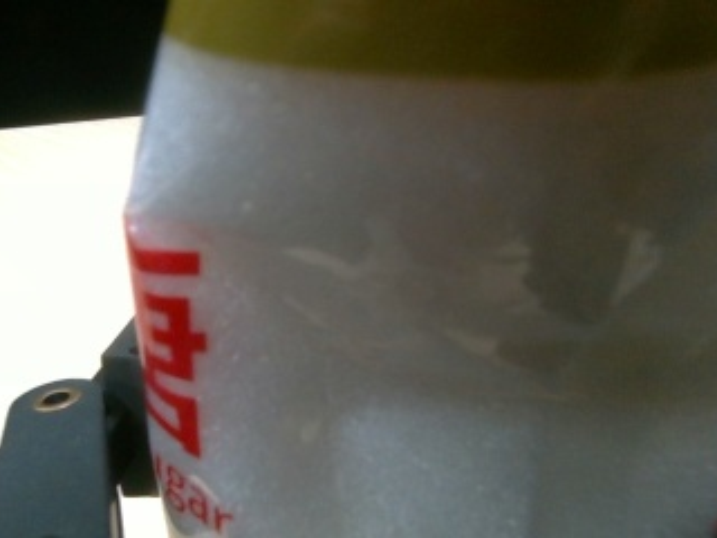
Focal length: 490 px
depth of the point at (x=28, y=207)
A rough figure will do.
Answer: It's about 34 centimetres away.
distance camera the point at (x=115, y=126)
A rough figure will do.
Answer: 56 centimetres from the camera.
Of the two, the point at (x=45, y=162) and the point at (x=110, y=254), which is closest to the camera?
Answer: That's the point at (x=110, y=254).
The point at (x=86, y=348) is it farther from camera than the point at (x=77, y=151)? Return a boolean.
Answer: False
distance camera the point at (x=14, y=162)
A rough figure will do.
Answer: 43 centimetres, roughly.
